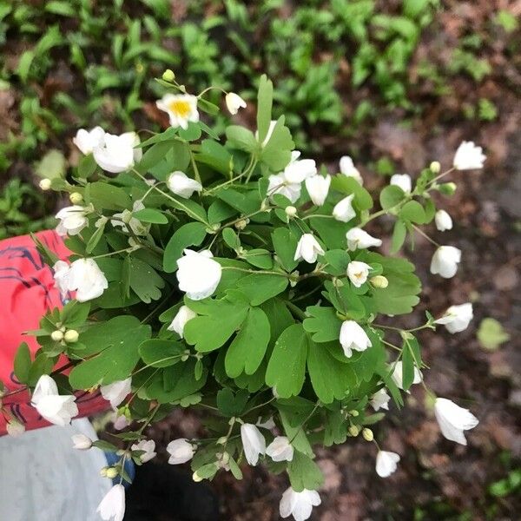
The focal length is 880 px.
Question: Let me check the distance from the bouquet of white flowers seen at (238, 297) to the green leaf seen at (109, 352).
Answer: 61 millimetres

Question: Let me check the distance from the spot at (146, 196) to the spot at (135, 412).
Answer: 100 millimetres

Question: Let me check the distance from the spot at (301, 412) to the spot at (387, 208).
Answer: 120 millimetres

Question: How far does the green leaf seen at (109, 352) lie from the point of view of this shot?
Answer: 376 millimetres

